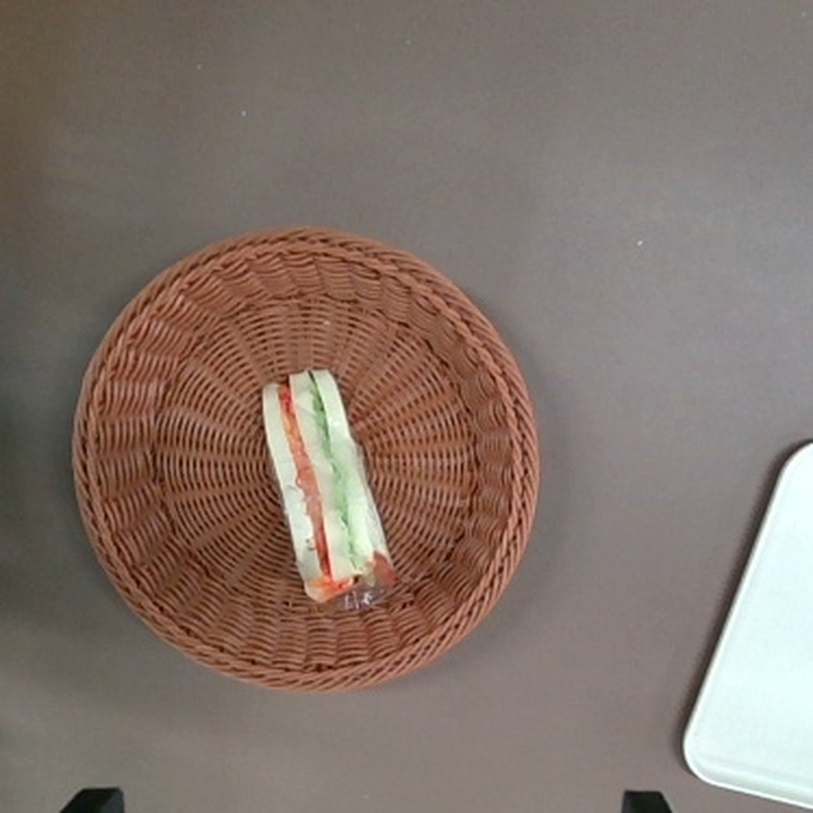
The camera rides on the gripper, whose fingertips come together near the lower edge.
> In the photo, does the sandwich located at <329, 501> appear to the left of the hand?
Yep
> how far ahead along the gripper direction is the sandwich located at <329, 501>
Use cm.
33.6 cm
